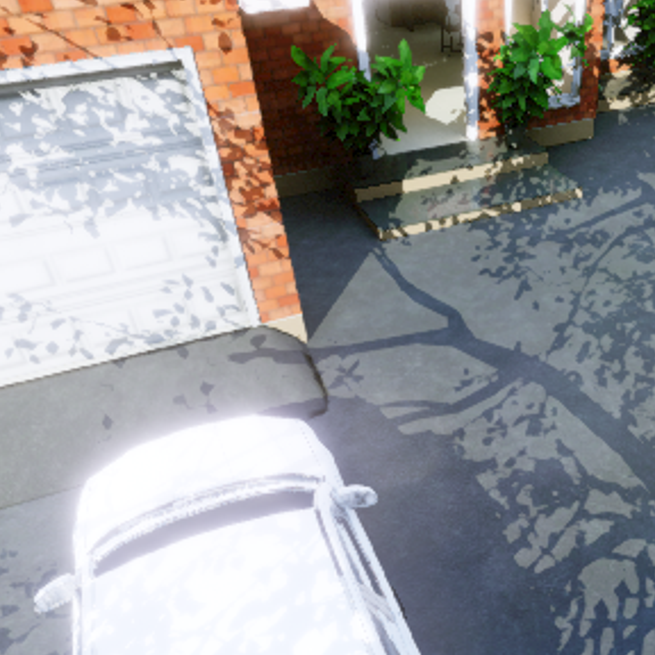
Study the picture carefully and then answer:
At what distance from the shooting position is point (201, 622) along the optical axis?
3321 mm

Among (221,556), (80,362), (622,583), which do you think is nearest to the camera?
(221,556)

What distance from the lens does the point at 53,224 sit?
691cm

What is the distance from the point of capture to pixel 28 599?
554 centimetres

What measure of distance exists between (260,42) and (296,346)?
465 centimetres

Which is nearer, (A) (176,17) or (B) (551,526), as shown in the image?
(B) (551,526)

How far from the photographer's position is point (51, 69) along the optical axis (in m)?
6.24

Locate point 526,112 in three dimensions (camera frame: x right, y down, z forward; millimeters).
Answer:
(2955, -3075, 10742)

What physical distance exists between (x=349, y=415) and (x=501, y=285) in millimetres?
2776

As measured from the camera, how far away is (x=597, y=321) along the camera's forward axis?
24.6 ft

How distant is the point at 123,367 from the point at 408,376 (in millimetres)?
2686

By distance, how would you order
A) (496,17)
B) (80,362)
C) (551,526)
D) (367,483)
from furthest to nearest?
1. (496,17)
2. (80,362)
3. (367,483)
4. (551,526)

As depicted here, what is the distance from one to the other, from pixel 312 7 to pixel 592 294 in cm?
529

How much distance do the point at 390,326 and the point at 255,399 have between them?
180cm

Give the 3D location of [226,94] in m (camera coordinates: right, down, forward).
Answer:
(-0.75, -1.87, 6.62)

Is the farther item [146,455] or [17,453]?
[17,453]

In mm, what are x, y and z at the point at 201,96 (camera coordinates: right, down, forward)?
(-941, -1816, 6557)

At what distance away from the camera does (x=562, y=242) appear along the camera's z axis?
9127 mm

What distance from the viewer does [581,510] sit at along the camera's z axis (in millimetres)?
5310

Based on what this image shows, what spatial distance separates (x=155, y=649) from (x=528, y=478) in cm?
344

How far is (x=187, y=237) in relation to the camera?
23.7 feet

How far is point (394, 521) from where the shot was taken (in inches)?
219

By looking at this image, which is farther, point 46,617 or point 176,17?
point 176,17
